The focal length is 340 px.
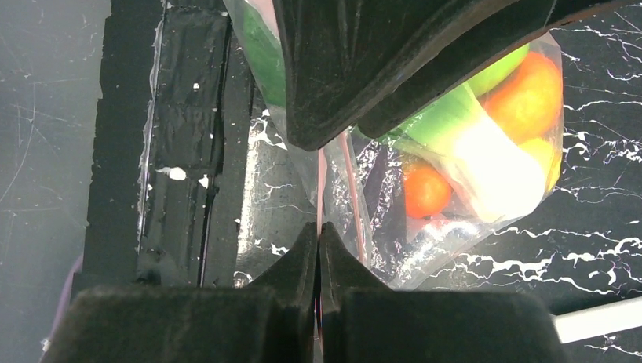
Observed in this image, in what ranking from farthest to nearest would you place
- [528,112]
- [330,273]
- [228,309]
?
1. [528,112]
2. [330,273]
3. [228,309]

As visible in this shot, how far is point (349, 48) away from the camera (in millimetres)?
94

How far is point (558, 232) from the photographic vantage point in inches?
13.89

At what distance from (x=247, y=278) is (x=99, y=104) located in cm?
23.0

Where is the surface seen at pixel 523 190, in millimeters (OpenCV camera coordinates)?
(149, 7, 247)

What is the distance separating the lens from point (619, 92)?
1.141 ft

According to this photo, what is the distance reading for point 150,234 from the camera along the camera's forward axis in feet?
1.141

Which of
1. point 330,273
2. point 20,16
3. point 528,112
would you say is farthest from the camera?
point 20,16

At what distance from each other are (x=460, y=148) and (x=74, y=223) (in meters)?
0.371

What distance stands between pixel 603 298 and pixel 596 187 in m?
0.119

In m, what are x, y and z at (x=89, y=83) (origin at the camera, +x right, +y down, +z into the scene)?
(-0.231, -0.098, 0.339)

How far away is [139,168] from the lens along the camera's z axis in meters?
0.343

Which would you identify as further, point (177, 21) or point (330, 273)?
point (177, 21)

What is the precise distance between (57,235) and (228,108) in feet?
0.716

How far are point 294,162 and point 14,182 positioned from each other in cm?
28.4

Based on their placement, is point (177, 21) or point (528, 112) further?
point (177, 21)

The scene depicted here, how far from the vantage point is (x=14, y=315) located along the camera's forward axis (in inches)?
13.70

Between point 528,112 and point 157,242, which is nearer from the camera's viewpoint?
point 528,112

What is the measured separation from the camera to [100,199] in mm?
344

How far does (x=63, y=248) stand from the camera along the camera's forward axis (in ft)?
1.135

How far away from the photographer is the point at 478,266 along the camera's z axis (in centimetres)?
35.3

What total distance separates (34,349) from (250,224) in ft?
0.854

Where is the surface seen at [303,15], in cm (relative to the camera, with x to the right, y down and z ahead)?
(-0.5, -4.8, 9.9)
